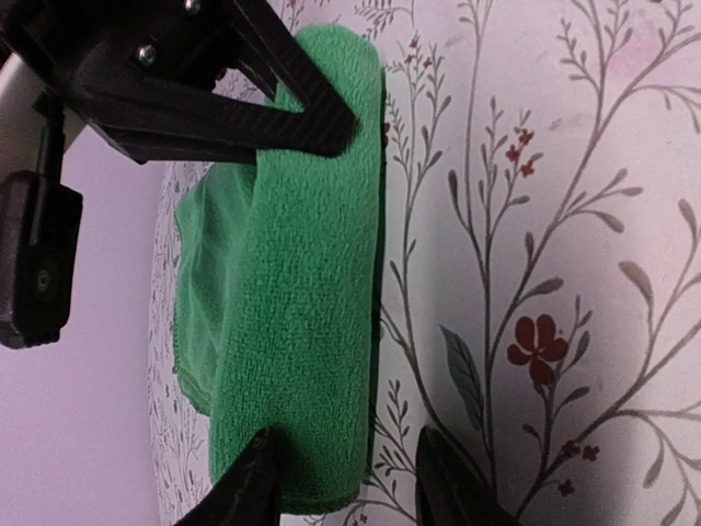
[request] At what distance from the camera does the surface at (438,452) appear?
[A] 0.077 m [B] 0.017 m [C] 0.165 m [D] 0.036 m
[reply] [A] 0.077 m
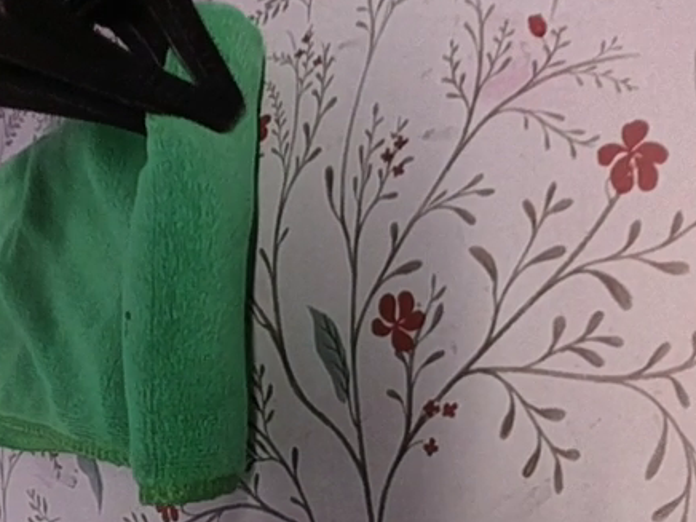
[request] At what distance from the camera does the surface at (139,23) appear?
[A] 0.324 m [B] 0.040 m [C] 0.161 m [D] 0.080 m
[reply] [C] 0.161 m
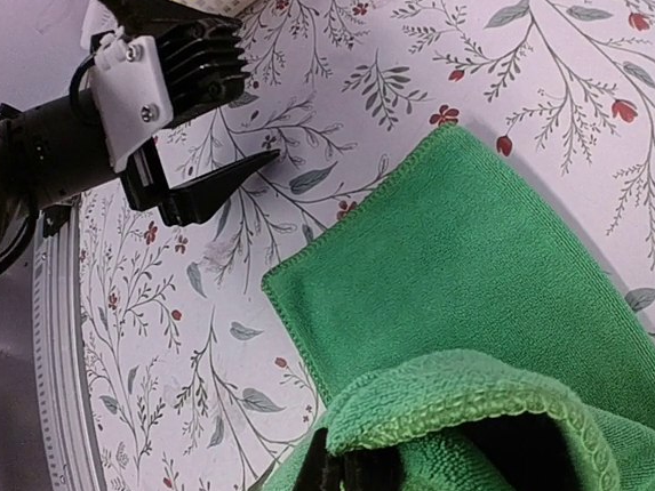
[request] At what distance from the camera does the surface at (23,284) appear?
[A] 1.551 m [B] 0.681 m [C] 0.452 m [D] 1.028 m
[reply] [C] 0.452 m
